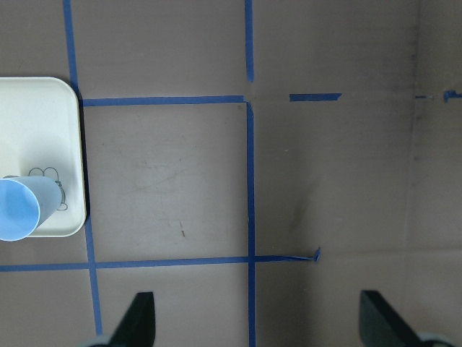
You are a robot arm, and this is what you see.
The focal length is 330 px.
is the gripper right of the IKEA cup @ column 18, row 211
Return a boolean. True
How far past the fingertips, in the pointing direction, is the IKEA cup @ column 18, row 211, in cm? 28.6
